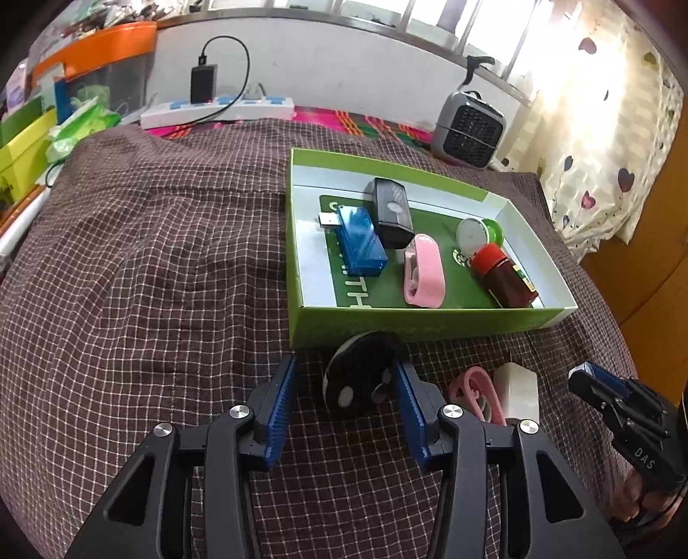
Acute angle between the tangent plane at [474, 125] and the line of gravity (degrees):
5
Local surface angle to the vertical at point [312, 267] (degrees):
88
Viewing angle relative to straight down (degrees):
41
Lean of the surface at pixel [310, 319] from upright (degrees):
0
